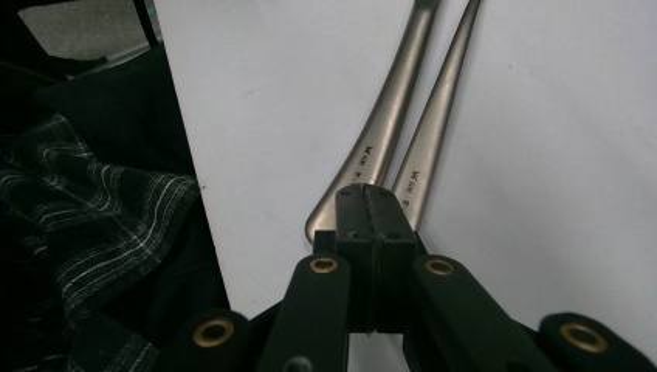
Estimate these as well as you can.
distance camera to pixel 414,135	11.8 centimetres.
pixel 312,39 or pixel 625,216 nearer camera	Pixel 625,216.
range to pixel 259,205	12.3 centimetres.
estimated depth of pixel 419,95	12.5 centimetres.
